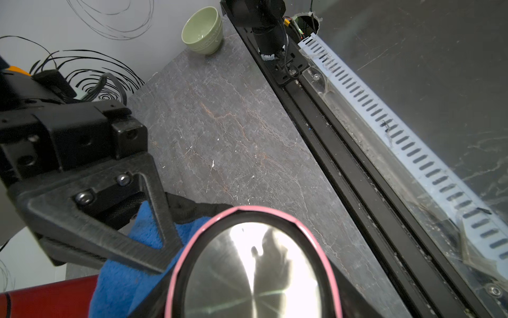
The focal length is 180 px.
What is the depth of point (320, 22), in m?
0.389
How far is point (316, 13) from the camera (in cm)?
40.1
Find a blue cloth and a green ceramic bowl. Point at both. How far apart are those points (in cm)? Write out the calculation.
Blue cloth: at (124, 284), depth ≈ 9.2 cm
Green ceramic bowl: at (207, 41), depth ≈ 45.5 cm
Offset in the image plane ≈ 35.0 cm
Depth offset = 45.5 - 9.2 = 36.3 cm
Straight-line distance = √(offset in the image plane² + depth offset²) = √(35.0² + 36.3²) = 50.4 cm
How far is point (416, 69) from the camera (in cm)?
28.6
